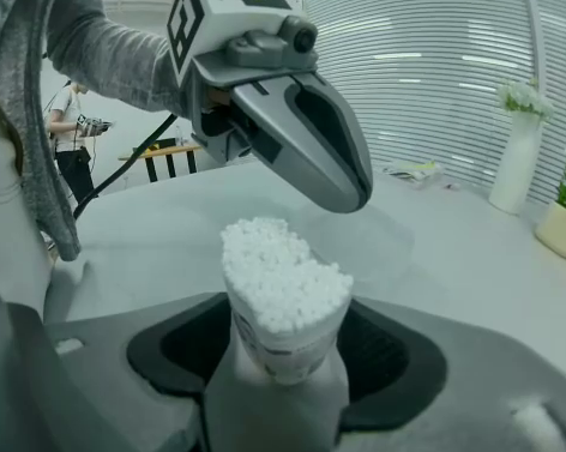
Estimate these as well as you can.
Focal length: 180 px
Operator: Which is closer to the camera if you compare the spot at pixel (x=215, y=127) and the white swab heads at pixel (x=276, y=270)? Answer in JSON.
Robot: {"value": "white swab heads at pixel (x=276, y=270)"}
Operator: I want to know how far the cotton swab container at pixel (x=284, y=332) is from the camera. I need it in inches. Answer in JSON.
Robot: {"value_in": 2.6}
Operator: How far away does the spot at pixel (x=331, y=72) sit from the point where this was shot, in inches? Answer in JSON.
Robot: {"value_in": 28.7}
Operator: Can you see whether the spot at pixel (x=291, y=290) or the spot at pixel (x=392, y=287) is farther from the camera? Answer in JSON.
Robot: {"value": "spot at pixel (x=392, y=287)"}
Operator: Which object lies further away from the lens, the spot at pixel (x=194, y=197) or the spot at pixel (x=272, y=127)? Answer in JSON.
Robot: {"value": "spot at pixel (x=194, y=197)"}
Operator: So how far away from us is the spot at pixel (x=142, y=128) in this picture, in inches? Answer in JSON.
Robot: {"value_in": 74.7}
